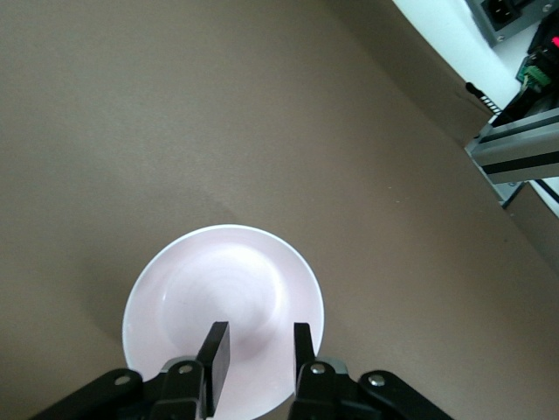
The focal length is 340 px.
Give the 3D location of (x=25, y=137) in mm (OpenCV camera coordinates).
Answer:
(-172, -51, 225)

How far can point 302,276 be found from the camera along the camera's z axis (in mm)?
187

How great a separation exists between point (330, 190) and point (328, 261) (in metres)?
0.057

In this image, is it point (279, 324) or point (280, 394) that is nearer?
point (280, 394)

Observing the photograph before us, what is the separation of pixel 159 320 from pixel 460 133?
292 millimetres

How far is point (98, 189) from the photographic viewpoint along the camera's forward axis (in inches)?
9.25

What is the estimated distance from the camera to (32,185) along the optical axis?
225mm

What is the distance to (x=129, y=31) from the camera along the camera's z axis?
0.243 m

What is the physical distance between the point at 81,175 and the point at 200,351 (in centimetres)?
16.7

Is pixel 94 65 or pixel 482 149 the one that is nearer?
pixel 94 65

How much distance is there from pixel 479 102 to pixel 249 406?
12.35 inches

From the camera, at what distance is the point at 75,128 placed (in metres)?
0.233

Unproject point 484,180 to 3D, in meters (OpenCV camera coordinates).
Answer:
(0.187, -0.031, 0.310)

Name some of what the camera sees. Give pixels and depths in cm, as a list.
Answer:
- pink bowl (218,275): 21.6 cm

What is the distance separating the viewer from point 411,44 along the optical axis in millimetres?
297

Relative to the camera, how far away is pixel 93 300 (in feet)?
0.760

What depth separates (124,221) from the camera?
0.238m

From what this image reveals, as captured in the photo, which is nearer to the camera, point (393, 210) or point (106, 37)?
point (106, 37)
